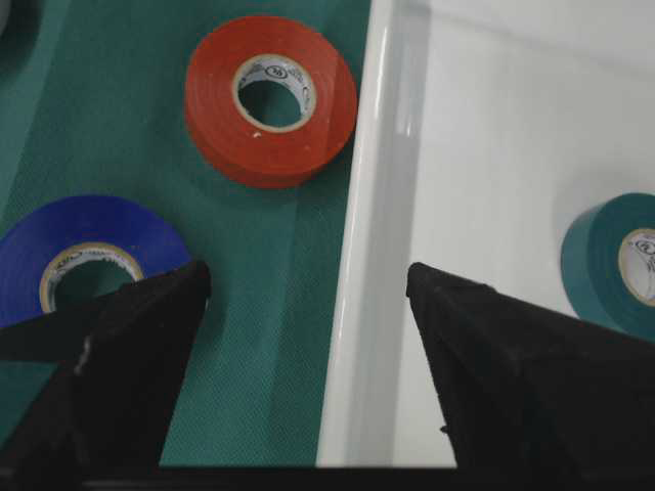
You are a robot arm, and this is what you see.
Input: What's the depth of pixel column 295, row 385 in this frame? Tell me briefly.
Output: Along the camera's viewing axis, pixel column 295, row 385 is 275 millimetres out.
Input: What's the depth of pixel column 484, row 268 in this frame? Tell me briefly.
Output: Along the camera's viewing axis, pixel column 484, row 268 is 309 millimetres out.
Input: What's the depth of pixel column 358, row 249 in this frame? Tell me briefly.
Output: Along the camera's viewing axis, pixel column 358, row 249 is 250 millimetres out.
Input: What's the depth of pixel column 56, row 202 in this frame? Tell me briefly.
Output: Along the camera's viewing axis, pixel column 56, row 202 is 250 millimetres out.
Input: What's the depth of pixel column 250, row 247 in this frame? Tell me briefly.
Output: Along the camera's viewing axis, pixel column 250, row 247 is 284 millimetres out.
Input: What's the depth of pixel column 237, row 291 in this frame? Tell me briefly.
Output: Along the camera's viewing axis, pixel column 237, row 291 is 278 millimetres out.
